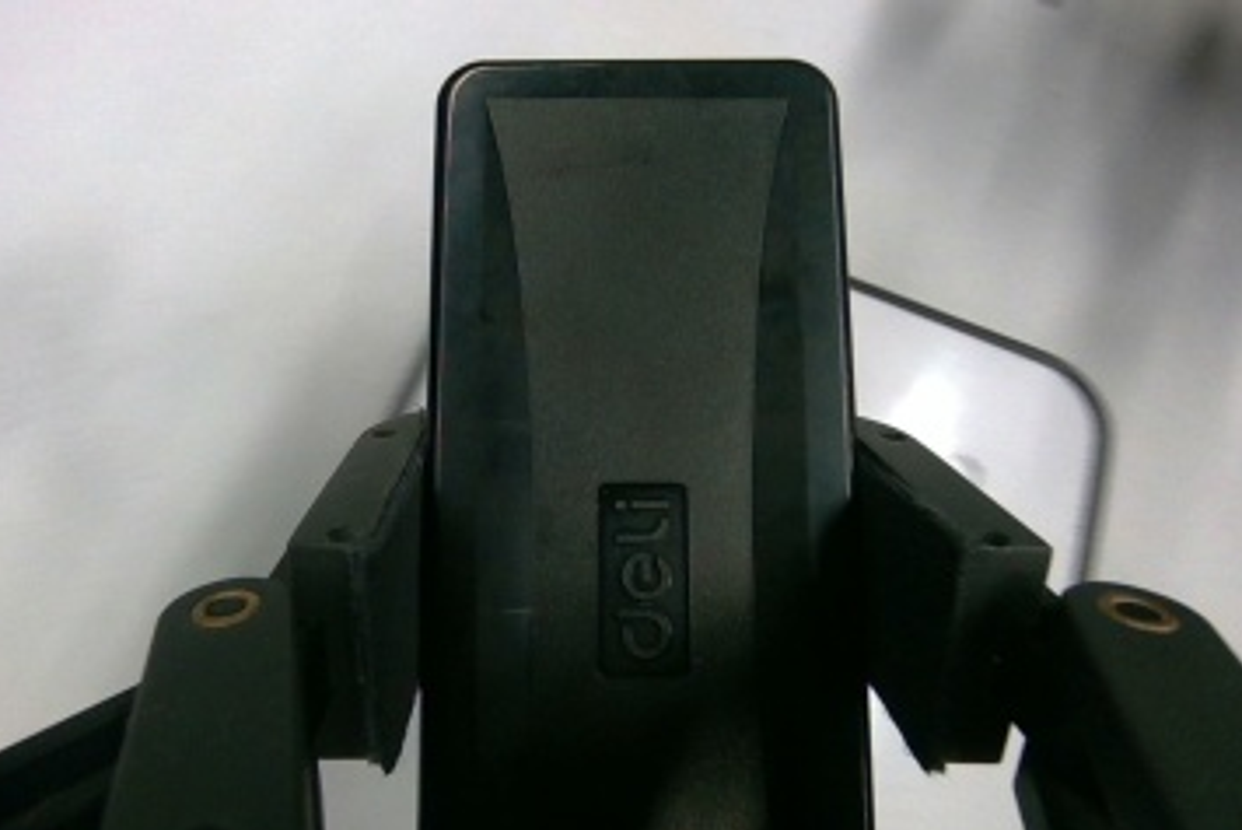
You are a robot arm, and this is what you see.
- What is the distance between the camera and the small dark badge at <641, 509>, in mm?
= 77
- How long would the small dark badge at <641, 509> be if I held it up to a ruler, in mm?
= 18
